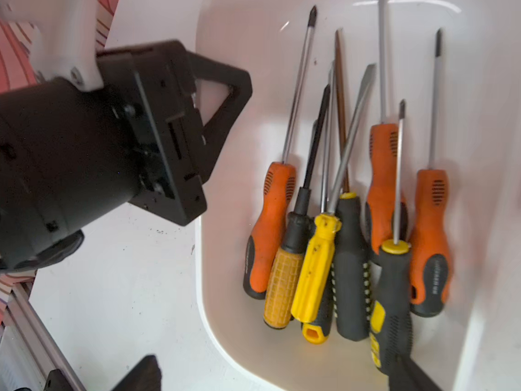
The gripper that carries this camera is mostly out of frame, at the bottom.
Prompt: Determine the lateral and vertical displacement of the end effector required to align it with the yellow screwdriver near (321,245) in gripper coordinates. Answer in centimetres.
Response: right 2.5; down 3.2

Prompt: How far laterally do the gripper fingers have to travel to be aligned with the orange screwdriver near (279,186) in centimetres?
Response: left 0.4

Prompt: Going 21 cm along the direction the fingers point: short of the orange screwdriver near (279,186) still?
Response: no

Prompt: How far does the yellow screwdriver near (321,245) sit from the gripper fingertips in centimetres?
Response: 11.6

